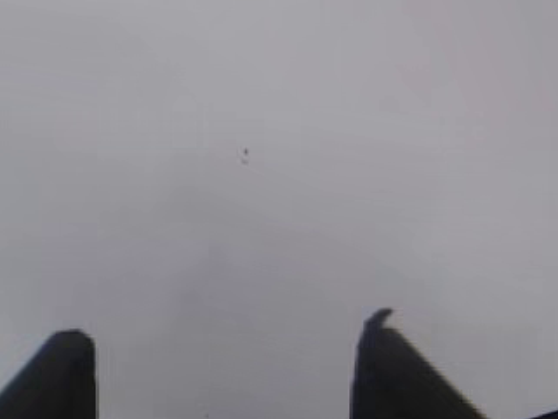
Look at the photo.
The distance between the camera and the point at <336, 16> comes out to 287 mm.
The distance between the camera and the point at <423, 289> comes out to 315 mm.
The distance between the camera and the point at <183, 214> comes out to 289 mm.
